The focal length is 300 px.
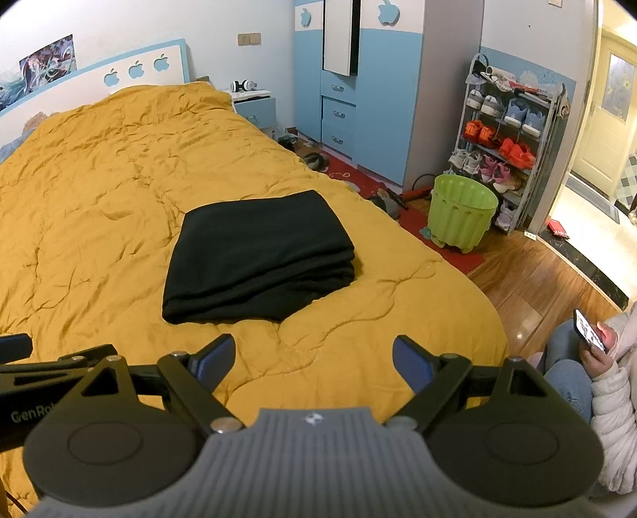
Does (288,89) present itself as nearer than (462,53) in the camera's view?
No

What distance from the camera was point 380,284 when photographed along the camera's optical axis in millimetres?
355

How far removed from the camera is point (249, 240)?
1.203 ft

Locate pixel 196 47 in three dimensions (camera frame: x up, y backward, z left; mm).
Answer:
(1450, -1472, 793)

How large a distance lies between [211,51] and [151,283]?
1952 millimetres

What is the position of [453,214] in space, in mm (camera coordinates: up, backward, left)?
(204, -1108, -563)

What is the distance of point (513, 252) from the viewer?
128.2 centimetres

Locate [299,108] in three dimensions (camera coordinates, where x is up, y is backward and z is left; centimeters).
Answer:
(121.5, -208.8, 12.1)

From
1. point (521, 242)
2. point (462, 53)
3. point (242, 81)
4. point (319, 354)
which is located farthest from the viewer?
point (242, 81)

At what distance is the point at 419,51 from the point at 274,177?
1023 mm

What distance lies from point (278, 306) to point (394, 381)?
0.479ft

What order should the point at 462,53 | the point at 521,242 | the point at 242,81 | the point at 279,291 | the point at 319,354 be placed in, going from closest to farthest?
the point at 319,354, the point at 279,291, the point at 462,53, the point at 521,242, the point at 242,81

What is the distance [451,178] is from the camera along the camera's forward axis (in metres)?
1.25

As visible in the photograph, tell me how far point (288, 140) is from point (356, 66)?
2.711ft

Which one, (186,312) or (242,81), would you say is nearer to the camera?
(186,312)

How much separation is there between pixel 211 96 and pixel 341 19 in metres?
0.85

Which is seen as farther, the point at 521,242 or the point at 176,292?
the point at 521,242

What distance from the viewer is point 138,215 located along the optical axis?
501 mm

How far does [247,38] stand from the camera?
63.44 inches

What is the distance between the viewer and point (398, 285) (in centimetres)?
35.7

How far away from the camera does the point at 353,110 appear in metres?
1.59

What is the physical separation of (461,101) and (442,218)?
76.2 centimetres

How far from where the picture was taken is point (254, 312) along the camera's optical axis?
1.032 ft
